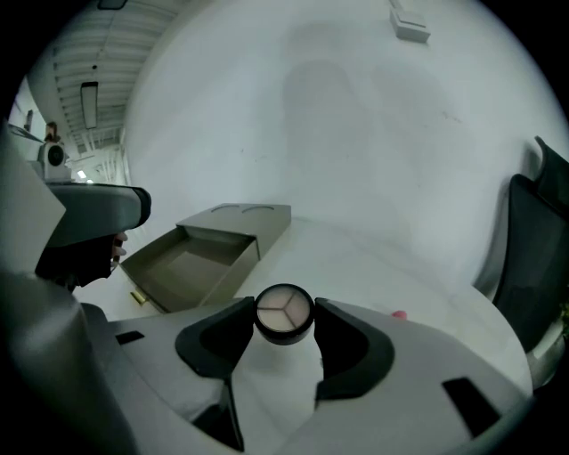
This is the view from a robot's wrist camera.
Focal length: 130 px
Which is nearest the camera out of point [267, 321] and point [233, 225]? point [267, 321]
Point [396, 168]: less than 56 cm from camera? yep
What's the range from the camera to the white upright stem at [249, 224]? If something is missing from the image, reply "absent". absent
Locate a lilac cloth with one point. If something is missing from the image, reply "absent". absent
Tell me the distance from the viewpoint to the open box. If something is missing from the image, reply "absent". 26.7 cm
